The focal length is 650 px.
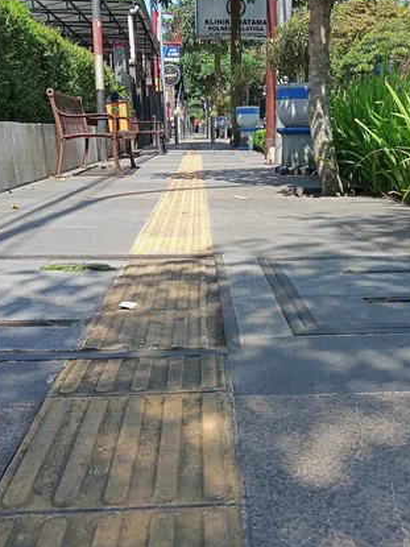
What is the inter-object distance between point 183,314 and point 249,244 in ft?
5.39

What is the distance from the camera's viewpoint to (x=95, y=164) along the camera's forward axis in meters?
14.1

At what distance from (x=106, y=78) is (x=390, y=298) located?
14.4 meters

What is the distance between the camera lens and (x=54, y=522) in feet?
4.90

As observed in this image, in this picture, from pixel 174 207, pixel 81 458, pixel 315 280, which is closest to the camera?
pixel 81 458

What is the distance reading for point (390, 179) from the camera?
22.9 ft

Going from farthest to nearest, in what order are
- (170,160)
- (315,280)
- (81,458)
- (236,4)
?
(236,4), (170,160), (315,280), (81,458)

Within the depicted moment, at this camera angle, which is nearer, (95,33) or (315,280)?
(315,280)

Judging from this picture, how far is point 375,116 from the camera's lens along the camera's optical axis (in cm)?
696

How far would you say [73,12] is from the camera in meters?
21.1

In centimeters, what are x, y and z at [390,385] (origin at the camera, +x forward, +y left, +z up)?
(220, -64, -39)

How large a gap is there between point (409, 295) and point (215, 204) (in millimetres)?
3787

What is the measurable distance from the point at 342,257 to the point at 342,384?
203 cm

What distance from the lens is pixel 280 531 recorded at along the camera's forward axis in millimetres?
1438

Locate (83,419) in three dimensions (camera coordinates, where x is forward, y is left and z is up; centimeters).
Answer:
(201, 38, -45)

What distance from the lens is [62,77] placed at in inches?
471

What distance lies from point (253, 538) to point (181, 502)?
8.5 inches

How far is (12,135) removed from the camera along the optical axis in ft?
28.2

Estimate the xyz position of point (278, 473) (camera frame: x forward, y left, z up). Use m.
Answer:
(1.67, -0.19, -0.53)

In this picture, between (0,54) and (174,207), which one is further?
(0,54)

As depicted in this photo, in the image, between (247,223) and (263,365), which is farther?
(247,223)

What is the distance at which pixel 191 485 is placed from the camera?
1.62 m

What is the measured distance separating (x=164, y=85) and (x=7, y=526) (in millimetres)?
33673
